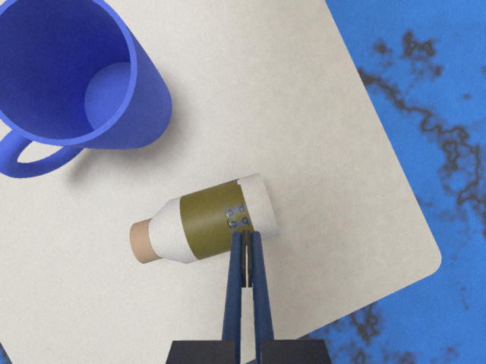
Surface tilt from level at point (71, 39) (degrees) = 87
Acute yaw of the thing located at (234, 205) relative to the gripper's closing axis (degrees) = 16
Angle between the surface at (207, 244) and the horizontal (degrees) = 26
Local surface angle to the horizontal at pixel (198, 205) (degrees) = 41
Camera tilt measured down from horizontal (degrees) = 87
